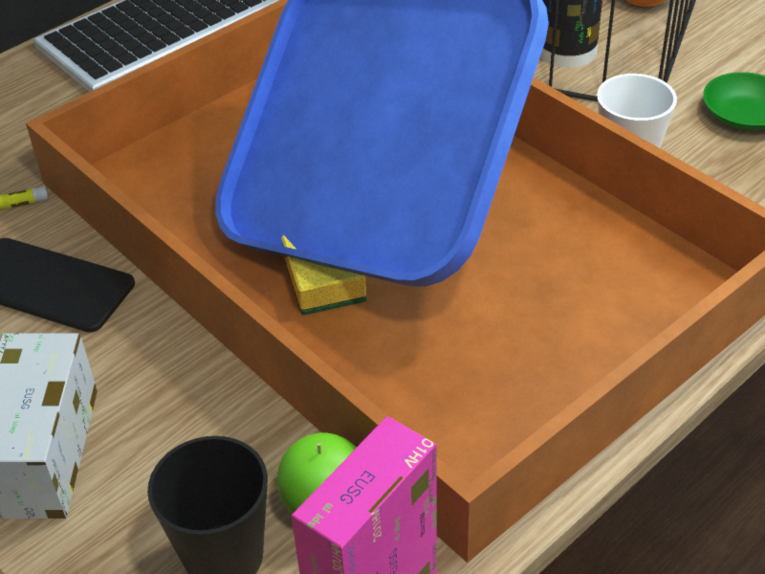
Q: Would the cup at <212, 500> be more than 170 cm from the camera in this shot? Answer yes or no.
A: No
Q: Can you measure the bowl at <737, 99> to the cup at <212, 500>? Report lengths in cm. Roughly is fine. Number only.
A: 71
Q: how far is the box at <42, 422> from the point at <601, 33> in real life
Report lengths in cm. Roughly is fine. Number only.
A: 79
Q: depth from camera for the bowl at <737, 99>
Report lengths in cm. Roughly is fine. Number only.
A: 127
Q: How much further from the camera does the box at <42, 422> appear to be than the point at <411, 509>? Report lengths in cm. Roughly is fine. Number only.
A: 15
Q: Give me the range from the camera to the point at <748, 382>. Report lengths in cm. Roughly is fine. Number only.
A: 202
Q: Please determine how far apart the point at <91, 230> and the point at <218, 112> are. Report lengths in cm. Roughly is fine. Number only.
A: 21
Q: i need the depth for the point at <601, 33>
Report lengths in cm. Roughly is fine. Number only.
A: 137
